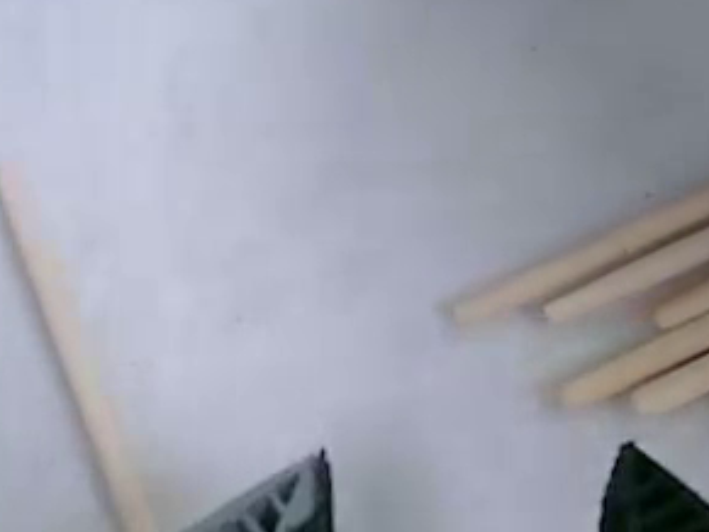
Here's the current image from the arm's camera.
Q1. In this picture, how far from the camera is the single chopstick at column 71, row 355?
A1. About 21.6 cm from the camera.

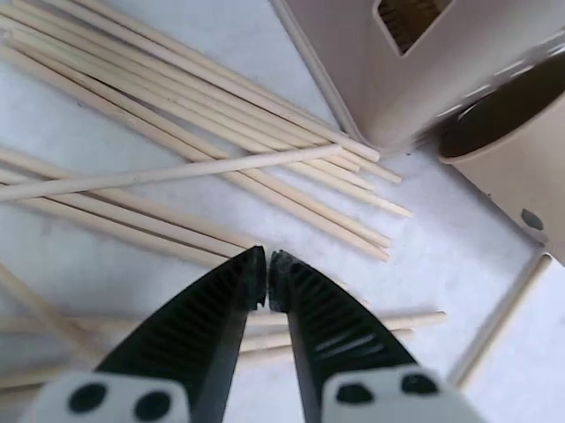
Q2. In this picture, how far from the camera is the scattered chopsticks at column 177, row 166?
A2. About 17.6 cm from the camera.

